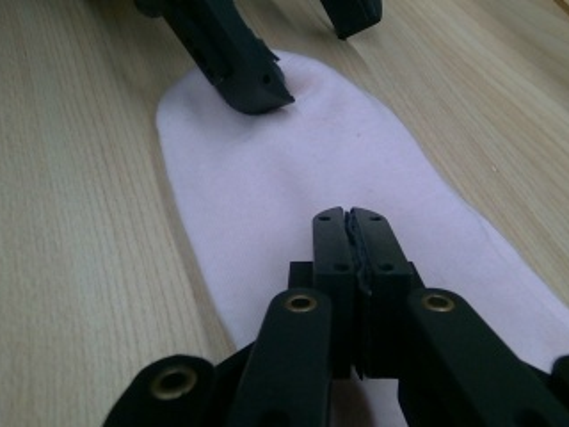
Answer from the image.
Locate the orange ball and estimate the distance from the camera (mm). Not in this picture.
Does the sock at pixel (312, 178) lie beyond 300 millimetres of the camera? Nope.
